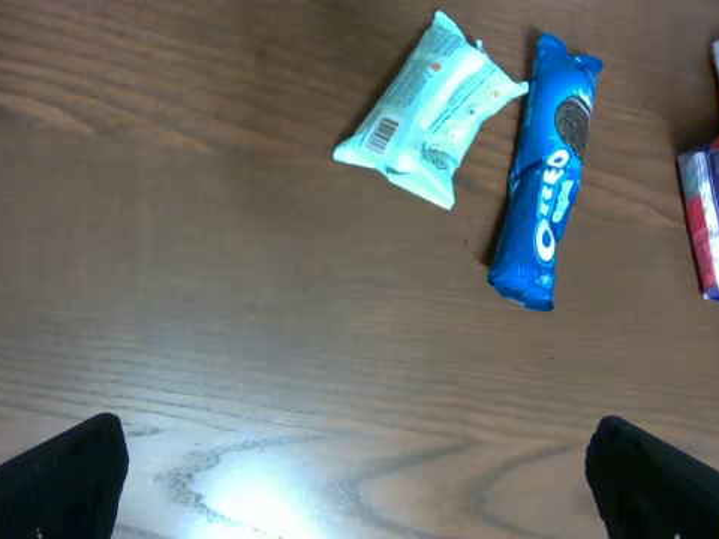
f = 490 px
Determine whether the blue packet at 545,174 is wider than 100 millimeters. no
